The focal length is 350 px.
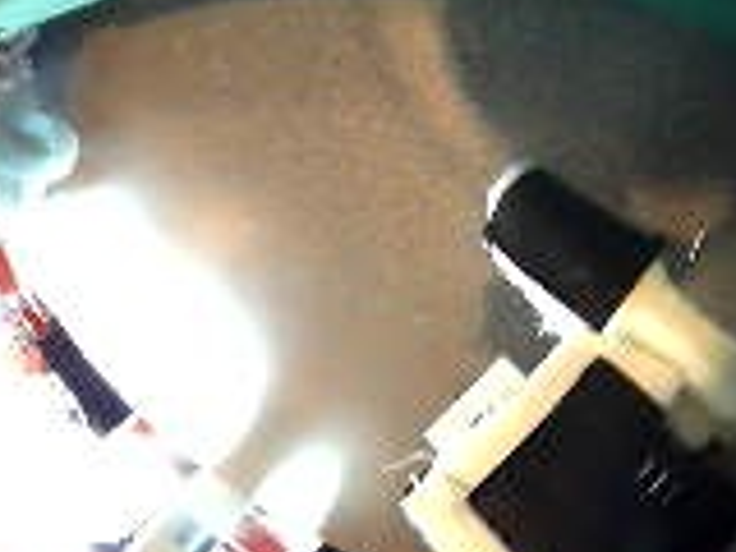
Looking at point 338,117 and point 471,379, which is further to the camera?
point 471,379

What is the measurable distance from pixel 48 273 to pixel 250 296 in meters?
0.31

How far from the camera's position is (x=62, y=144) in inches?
4.96

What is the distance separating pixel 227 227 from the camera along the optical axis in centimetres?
10.5

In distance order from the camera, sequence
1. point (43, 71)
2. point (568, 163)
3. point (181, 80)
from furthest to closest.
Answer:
point (43, 71) > point (181, 80) > point (568, 163)

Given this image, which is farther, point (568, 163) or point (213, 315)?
point (213, 315)

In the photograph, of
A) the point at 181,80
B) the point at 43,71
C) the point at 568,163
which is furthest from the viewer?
the point at 43,71

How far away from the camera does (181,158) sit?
0.10m

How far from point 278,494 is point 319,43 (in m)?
0.29

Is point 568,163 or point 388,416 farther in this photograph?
point 388,416

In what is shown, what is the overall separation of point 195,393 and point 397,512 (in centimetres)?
14.2

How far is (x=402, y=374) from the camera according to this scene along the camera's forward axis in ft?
0.34

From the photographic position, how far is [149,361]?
213 millimetres

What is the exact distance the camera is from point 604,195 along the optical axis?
0.188 ft

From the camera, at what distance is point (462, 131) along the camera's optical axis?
6.3cm

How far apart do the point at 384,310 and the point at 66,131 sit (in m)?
0.17

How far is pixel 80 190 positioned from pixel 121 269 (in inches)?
1.90

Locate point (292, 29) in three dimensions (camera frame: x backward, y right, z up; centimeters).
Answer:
(-6.4, -1.5, 5.4)

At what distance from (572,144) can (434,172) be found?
0.03m

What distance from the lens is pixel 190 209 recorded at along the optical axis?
109mm

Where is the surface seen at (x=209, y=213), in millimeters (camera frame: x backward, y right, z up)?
(-106, -52, 21)

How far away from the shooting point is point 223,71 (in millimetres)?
76

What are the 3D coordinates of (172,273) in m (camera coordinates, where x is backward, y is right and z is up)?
(-0.135, -0.084, 0.001)
